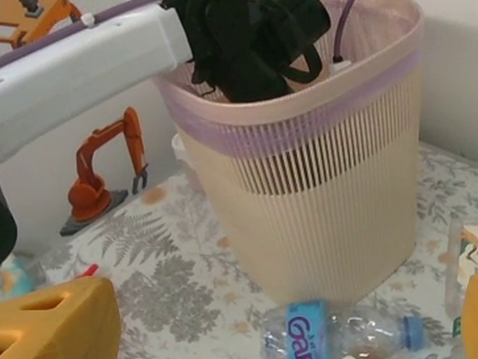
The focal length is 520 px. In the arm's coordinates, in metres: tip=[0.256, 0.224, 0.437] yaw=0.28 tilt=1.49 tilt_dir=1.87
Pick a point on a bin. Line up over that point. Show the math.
Bin: at (320, 178)
Spot straight below the gripper: below the image
Offset right in the image ≈ -0.009 m
Offset up in the image ≈ 0.308 m
Image right, in the arm's axes = (cos(yaw), sin(yaw)) = (cos(0.28), sin(0.28)) = (0.961, 0.276)
Image up, in the arm's axes = (-sin(yaw), cos(yaw)) = (-0.276, 0.961)
Move = offset right * image right + offset up * image up = -0.009 * (0.961, 0.276) + 0.308 * (-0.276, 0.961) = (-0.094, 0.294) m
Goal = tip + move = (0.256, 0.224) + (-0.094, 0.294) = (0.162, 0.518) m
Length of the move = sqrt((-0.094)^2 + 0.294^2) = 0.309 m
Lined up already (within 0.02 m)? 0.309 >= 0.02, so no
